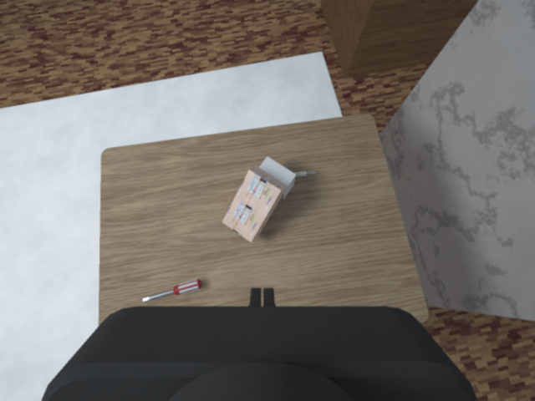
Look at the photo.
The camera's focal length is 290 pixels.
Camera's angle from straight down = 16°
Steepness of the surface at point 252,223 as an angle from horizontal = 35°
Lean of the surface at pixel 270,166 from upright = 90°
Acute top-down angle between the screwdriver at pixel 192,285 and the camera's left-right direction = 16°
